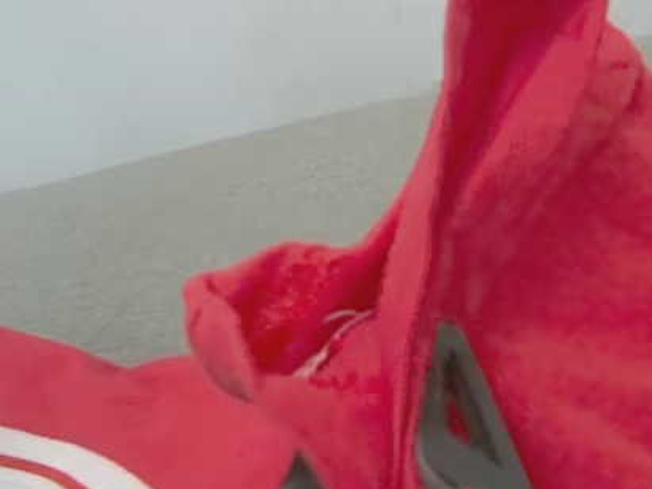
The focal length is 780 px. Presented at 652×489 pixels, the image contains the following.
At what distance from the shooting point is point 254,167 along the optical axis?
428 millimetres

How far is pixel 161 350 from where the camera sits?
305mm

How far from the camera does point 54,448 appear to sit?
0.867 feet

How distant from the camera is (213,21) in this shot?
2.138 ft

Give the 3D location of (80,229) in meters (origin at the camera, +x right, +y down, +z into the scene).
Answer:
(-0.131, -0.007, 0.445)

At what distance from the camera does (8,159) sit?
0.78 metres

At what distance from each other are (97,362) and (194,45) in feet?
1.37

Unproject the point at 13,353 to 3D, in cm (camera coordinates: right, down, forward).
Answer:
(-12.1, 4.3, 31.9)

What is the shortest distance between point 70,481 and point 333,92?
1.508ft

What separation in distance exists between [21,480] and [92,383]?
0.04 meters

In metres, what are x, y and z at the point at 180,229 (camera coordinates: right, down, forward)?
(-0.070, -0.007, 0.392)

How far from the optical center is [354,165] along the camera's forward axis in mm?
381

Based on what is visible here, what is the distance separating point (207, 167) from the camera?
0.46m

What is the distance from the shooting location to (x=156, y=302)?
0.34 m

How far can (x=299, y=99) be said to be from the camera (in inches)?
26.29
